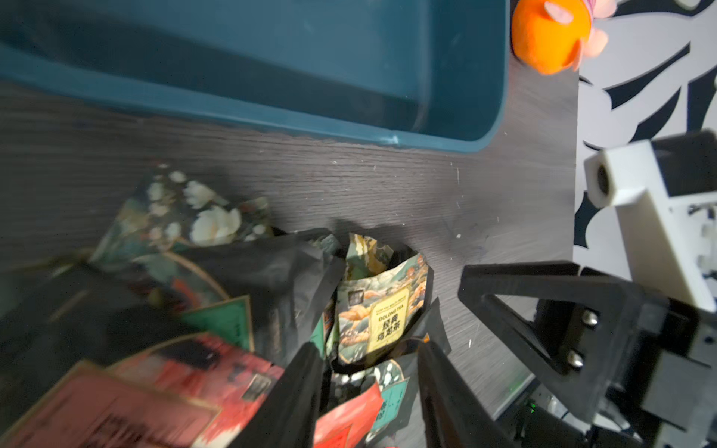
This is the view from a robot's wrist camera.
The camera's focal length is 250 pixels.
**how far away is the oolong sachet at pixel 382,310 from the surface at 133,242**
Approximately 12.2 cm.

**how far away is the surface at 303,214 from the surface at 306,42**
Approximately 9.2 cm.

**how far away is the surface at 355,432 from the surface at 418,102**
Approximately 22.1 cm.

